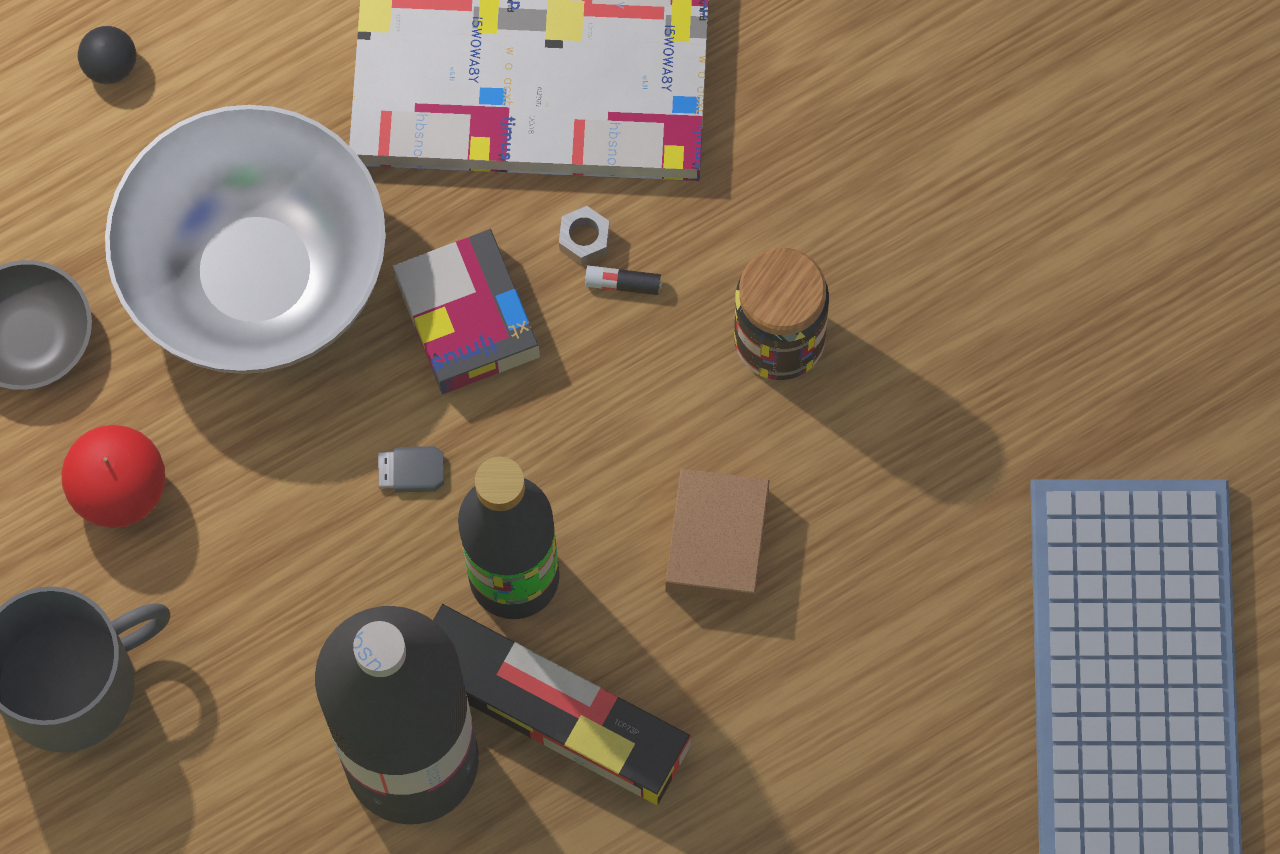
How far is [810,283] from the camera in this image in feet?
9.361

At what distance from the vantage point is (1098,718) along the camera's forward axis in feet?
9.398

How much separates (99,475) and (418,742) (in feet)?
1.149

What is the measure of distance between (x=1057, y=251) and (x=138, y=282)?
61.7 cm

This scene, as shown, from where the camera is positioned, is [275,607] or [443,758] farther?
[275,607]

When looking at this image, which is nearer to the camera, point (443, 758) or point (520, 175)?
point (443, 758)

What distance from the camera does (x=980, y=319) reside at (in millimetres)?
2960

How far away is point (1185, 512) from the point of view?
290.3 centimetres

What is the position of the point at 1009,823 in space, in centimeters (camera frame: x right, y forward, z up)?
(24.0, 286.3, -25.7)

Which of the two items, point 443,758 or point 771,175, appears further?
point 771,175

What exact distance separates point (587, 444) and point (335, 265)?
0.210 meters

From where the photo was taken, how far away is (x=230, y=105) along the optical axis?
3010 mm

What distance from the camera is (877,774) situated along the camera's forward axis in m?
2.873

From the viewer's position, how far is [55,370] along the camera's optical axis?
294.7 centimetres

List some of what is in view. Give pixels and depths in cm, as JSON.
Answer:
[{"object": "bottle", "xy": [508, 541], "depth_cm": 275.1}, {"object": "ball", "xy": [107, 55], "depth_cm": 298.0}]

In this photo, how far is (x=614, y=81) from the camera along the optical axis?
2.987 metres

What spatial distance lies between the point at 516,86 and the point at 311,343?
0.747ft

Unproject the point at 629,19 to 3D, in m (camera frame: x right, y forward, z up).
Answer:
(-0.007, 2.999, 0.277)
